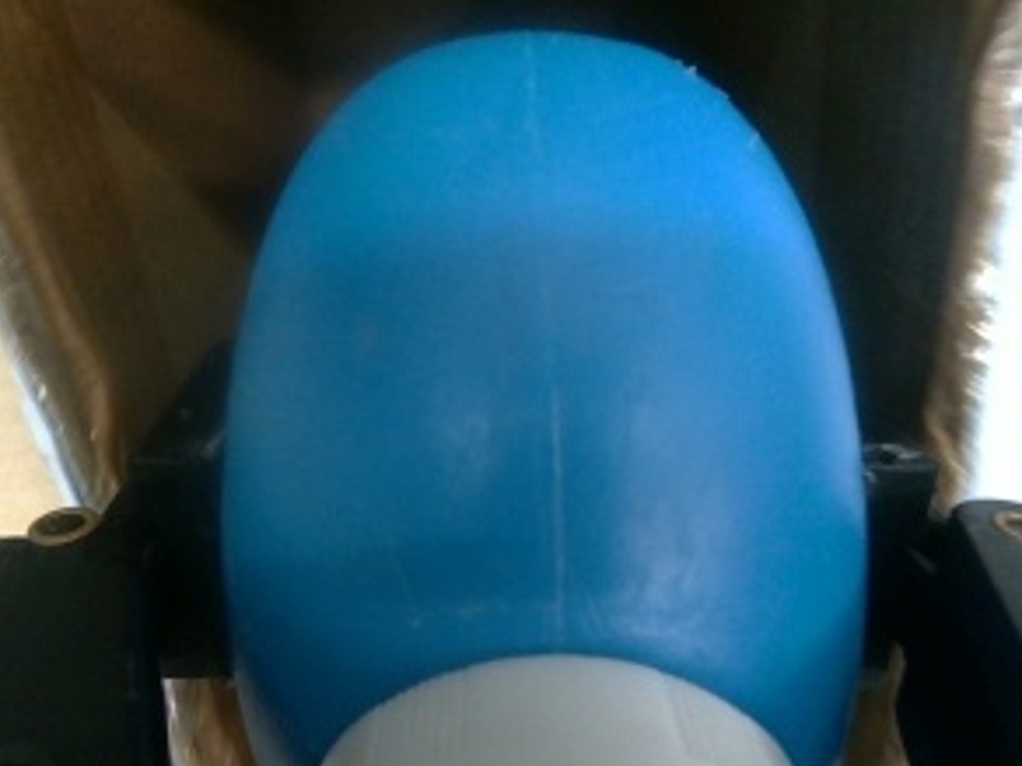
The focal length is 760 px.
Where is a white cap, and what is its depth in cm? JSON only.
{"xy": [554, 729], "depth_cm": 5.4}
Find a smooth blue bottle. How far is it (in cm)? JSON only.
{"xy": [544, 393], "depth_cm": 6.5}
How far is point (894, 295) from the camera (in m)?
0.070
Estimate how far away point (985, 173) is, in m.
0.065
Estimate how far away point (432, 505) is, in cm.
6.5
